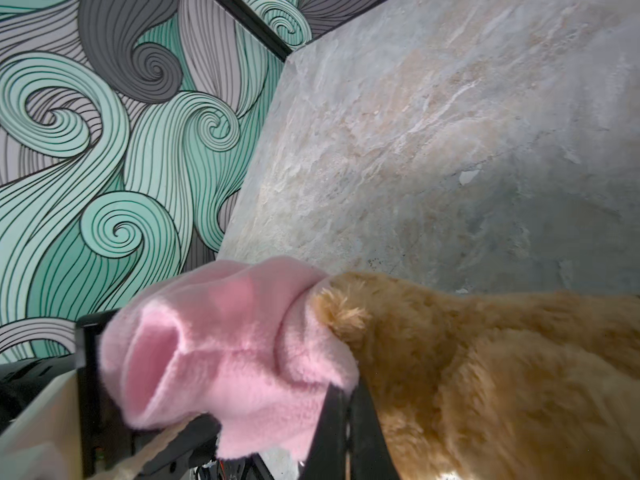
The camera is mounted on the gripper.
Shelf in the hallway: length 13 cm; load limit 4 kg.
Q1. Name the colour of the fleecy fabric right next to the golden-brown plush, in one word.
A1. Pink

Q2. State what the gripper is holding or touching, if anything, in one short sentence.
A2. The dark gripper tips are touching the plush toy and the pink fleece where they meet.

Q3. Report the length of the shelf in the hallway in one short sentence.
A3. The shelf in the hallway is 13 cm long.

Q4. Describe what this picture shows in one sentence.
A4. A wrist or hand-held gripper camera looks at a golden-brown plush toy and a piece of pink fleece on a marbled grey surface, beside a teal, grey and white swirl pattern.

Q5. what's the gap in depth from the pink garment seen at 219,353 to the point at 494,253
In cm, please. Digits only.
A5. 12

